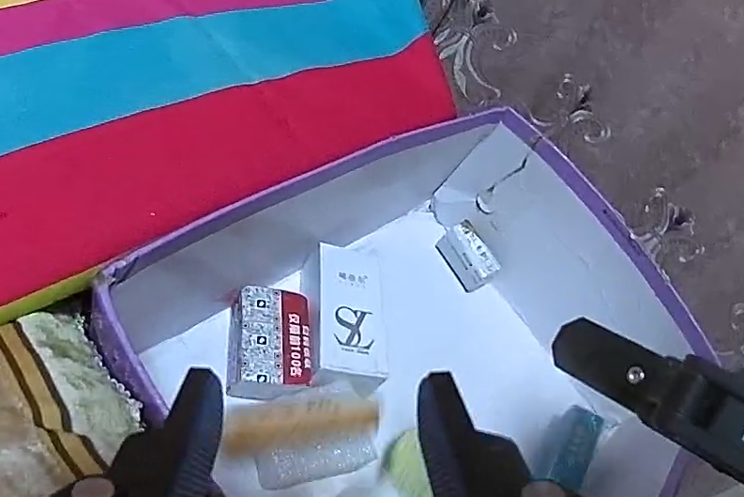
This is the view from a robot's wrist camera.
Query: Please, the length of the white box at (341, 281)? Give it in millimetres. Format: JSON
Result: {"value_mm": 87}
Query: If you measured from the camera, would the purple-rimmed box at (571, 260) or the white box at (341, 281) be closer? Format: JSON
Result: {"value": "white box"}
